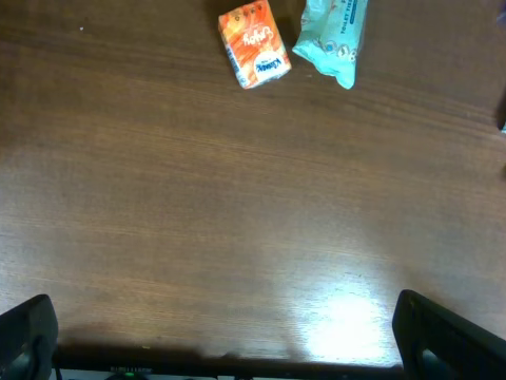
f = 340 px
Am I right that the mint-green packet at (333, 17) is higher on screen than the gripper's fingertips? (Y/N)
Y.
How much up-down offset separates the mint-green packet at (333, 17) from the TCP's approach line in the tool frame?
0.078 meters up.
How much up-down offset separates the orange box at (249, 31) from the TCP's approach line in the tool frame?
0.065 meters up.
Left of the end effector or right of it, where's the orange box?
Right.
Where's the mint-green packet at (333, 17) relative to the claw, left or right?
Right.
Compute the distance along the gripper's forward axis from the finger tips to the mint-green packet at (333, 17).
About 0.306 meters.
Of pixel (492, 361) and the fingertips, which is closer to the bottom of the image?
Pixel (492, 361).
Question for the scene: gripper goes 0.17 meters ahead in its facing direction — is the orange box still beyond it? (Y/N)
Y.
